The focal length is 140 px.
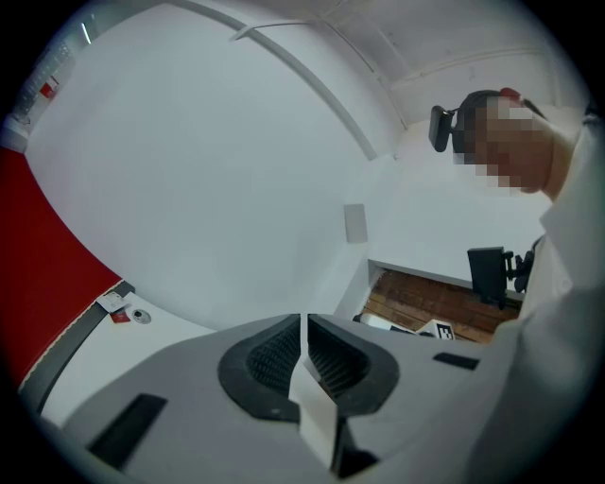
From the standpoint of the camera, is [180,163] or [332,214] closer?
[180,163]

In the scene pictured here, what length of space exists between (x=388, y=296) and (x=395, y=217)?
19.41 inches

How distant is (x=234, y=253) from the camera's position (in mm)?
580

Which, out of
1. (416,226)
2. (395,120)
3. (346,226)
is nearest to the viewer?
(416,226)

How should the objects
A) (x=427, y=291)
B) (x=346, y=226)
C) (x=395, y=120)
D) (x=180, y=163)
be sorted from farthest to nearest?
(x=395, y=120), (x=346, y=226), (x=427, y=291), (x=180, y=163)

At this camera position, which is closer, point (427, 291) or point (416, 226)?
point (427, 291)

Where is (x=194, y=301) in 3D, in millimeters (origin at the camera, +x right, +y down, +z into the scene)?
(-469, 254, 495)

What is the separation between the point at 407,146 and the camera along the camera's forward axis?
41.97 inches

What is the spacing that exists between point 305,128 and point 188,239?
0.832 m

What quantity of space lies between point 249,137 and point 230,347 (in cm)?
76.9

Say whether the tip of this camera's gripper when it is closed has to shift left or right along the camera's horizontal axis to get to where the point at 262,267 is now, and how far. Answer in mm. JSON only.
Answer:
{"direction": "left", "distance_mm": 204}

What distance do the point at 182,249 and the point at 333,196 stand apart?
81.3 centimetres

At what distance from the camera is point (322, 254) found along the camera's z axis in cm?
82.7

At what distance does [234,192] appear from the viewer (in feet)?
1.838

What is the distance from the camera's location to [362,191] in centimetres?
84.0

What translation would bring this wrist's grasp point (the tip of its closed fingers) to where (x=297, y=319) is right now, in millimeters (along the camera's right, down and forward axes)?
(-13, 4, -13)

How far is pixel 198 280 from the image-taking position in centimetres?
50.4

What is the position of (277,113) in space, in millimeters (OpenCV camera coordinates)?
(-142, -682, 603)

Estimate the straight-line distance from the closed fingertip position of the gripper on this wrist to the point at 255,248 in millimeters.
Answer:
565

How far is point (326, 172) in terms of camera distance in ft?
2.610

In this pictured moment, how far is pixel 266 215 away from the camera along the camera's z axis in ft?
2.099

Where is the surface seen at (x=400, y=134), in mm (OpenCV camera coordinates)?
(1070, -1193, 1186)

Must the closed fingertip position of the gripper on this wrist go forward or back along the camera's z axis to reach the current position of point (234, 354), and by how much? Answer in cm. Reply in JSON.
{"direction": "back", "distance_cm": 6.0}

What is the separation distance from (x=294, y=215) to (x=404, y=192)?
0.803m

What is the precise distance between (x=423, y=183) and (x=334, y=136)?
0.696m

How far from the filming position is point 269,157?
61.9 centimetres
